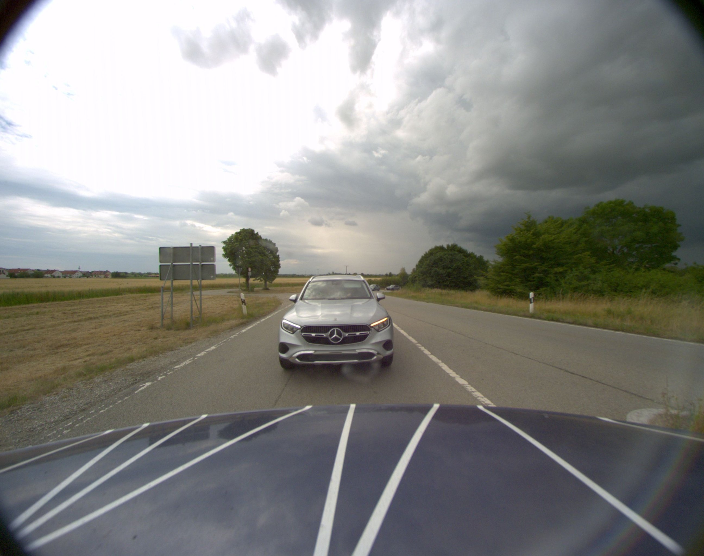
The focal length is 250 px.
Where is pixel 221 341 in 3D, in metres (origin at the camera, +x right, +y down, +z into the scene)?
(-3.68, 1.68, 6.90)

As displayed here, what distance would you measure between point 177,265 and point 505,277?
21.8 m

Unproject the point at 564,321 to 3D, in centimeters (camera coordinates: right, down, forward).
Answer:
(793, 154, 927)

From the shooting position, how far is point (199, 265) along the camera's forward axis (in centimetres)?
892

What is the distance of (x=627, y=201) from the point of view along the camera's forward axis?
19364 millimetres

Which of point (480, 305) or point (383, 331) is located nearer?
point (383, 331)

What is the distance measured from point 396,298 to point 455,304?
29.8 ft

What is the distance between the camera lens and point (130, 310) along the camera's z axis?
14067 mm

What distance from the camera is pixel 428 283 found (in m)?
36.3

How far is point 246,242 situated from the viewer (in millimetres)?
31926

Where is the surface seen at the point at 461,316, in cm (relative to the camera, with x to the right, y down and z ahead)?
(494, 163, 1125)

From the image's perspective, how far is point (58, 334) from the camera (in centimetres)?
834

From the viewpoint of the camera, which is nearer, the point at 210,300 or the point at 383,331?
the point at 383,331

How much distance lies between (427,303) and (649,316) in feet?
35.7

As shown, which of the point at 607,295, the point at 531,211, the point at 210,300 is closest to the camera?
the point at 607,295

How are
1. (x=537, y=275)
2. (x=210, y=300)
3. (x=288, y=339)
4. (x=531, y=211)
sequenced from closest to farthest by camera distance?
(x=288, y=339)
(x=537, y=275)
(x=531, y=211)
(x=210, y=300)

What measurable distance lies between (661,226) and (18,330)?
114 ft

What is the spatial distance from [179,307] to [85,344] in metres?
8.66

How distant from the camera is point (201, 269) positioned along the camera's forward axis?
29.5 feet

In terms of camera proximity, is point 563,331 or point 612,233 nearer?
point 563,331

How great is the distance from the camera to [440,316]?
1101 centimetres

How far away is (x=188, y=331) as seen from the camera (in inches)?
352

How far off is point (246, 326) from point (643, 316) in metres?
15.2
